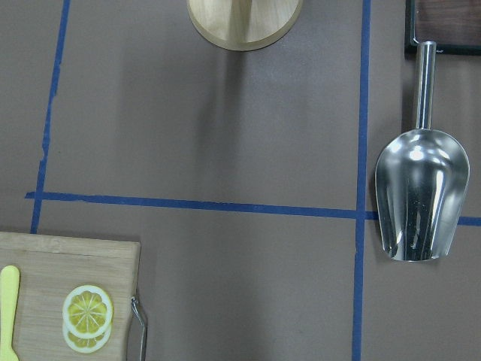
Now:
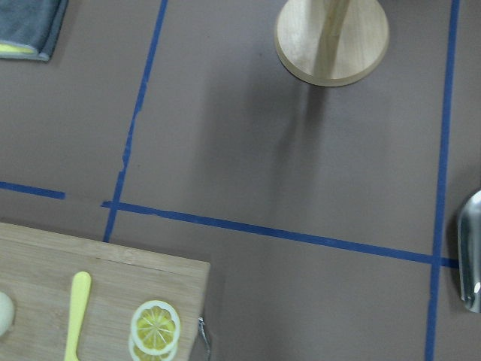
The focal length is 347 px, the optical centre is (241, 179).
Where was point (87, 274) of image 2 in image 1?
[15, 267]
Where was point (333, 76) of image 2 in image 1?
[248, 39]
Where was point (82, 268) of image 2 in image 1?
[9, 262]
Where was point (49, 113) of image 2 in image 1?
out of view
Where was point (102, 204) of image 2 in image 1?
[26, 196]
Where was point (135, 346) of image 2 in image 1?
[69, 332]
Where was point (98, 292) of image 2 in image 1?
[28, 284]
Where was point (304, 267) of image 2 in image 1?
[234, 236]
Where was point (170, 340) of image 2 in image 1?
[103, 322]
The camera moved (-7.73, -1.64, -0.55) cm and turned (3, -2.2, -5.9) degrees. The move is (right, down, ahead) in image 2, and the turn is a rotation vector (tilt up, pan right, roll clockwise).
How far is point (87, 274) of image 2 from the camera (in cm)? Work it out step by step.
In image 1: (15, 267)
Lens distortion: small
Corrected for the turn = (15, 267) rotated by (-3, 2.2, 5.9) degrees = (22, 261)
Shift in x = 22 − 87 = -65 px
Pixels from centre = 22 − 241 = -219 px
Depth = (focal length × move right − pixels from centre × move ahead) / shift = (347 × (-7.73) − (-219) × (-0.55)) / (-65) = (-2682.31 − 120.45) / (-65) = -2802.76 / (-65) = 43.1 cm
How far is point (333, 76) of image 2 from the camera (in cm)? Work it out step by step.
In image 1: (248, 39)
Lens distortion: small
Corrected for the turn = (248, 39) rotated by (-3, 2.2, 5.9) degrees = (274, 61)
Shift in x = 274 − 333 = -59 px
Pixels from centre = 274 − 241 = 33 px
Depth = (focal length × move right − pixels from centre × move ahead) / shift = (347 × (-7.73) − 33 × (-0.55)) / (-59) = (-2682.31 − (-18.15)) / (-59) = -2664.16 / (-59) = 45.2 cm
